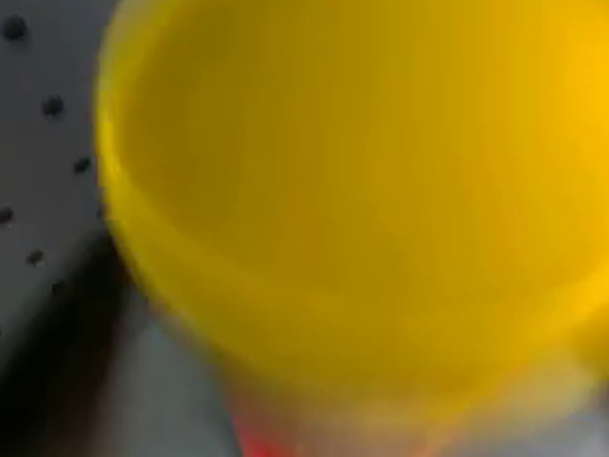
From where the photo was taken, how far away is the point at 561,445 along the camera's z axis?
25.8 cm

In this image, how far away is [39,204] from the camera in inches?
8.40

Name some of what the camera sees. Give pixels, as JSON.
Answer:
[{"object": "lid", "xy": [400, 160]}]

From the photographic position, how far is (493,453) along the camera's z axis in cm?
25.6

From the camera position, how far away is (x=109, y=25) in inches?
7.41

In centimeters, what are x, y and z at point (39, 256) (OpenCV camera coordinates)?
(-9.1, 1.0, 22.9)

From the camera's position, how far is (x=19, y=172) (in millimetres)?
200

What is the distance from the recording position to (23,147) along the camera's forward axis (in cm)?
19.5

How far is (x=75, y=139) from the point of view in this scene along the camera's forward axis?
0.675 ft

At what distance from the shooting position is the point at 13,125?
18.8 centimetres
